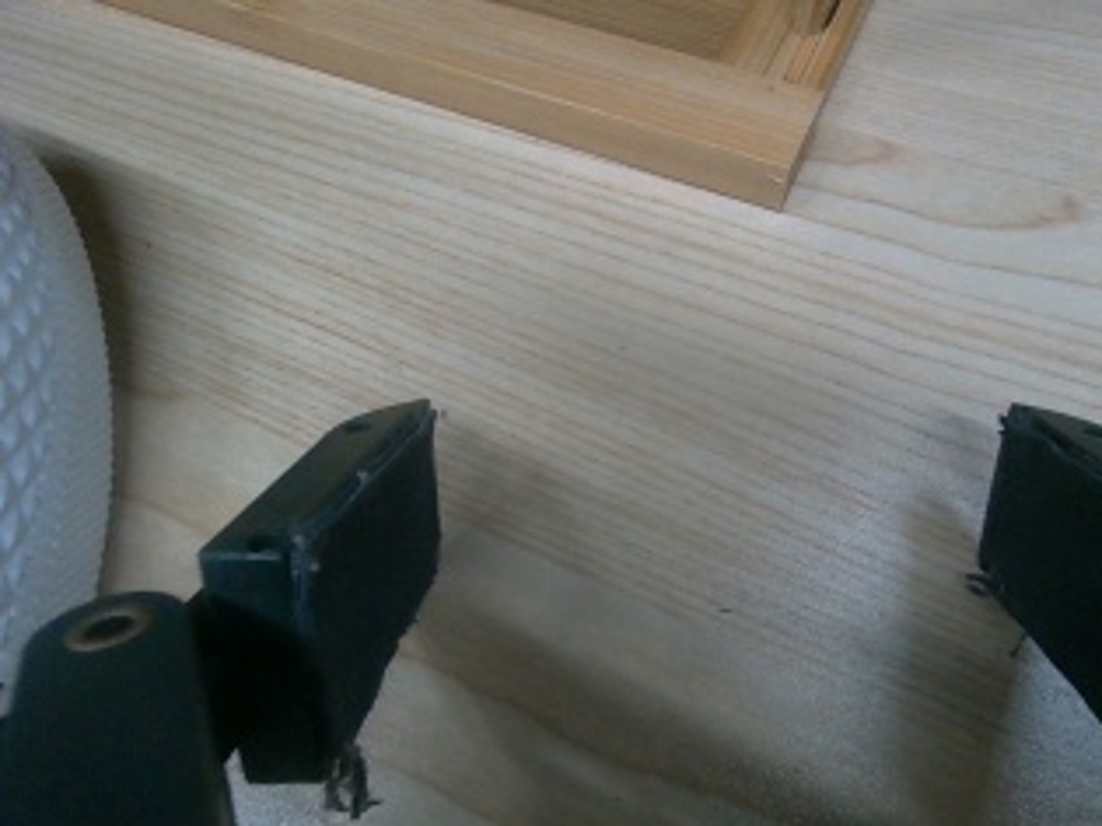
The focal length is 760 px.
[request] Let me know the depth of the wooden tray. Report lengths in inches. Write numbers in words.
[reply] five inches
